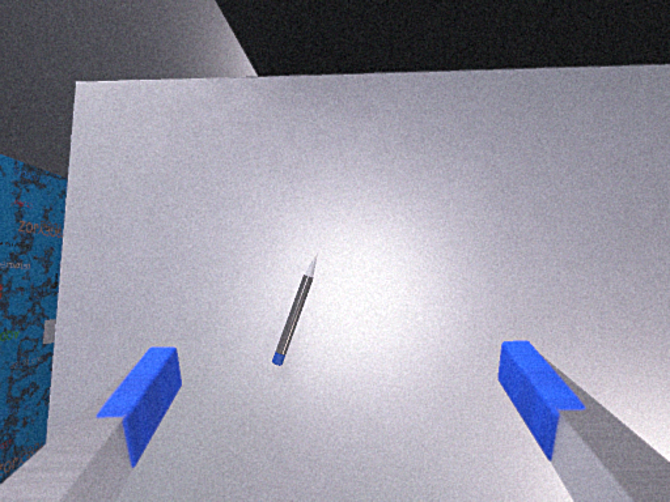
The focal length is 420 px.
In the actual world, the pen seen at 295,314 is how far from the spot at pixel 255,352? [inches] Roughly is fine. 2
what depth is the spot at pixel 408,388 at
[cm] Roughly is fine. 33
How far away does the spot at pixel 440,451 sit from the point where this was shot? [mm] 322
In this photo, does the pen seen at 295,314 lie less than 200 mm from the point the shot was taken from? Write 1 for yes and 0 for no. 0
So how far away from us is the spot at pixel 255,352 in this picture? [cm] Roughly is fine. 34
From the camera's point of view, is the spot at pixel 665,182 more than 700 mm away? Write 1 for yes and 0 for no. 0
